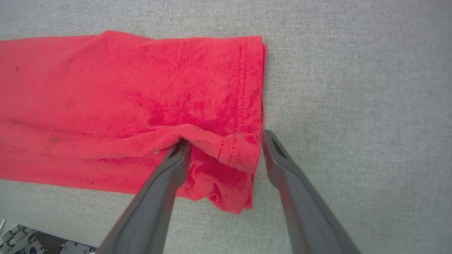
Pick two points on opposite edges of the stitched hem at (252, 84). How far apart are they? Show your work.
Real size ≈ 1.6 cm
Edges: (242, 84), (262, 85)
Size in pixels = √((262 − 242)² + (85 − 84)²) = 20 px
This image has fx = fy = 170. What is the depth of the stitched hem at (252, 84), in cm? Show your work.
Distance from the camera = focal length × real size / size in pixels = 170 × 1.6 / 20 = 13.6 cm
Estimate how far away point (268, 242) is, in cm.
13.5
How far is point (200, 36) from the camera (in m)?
0.145
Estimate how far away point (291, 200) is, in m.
0.069
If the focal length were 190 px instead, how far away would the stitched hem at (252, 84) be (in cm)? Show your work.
Distance from the camera = focal length × real size / size in pixels = 190 × 1.6 / 20 = 15.2 cm
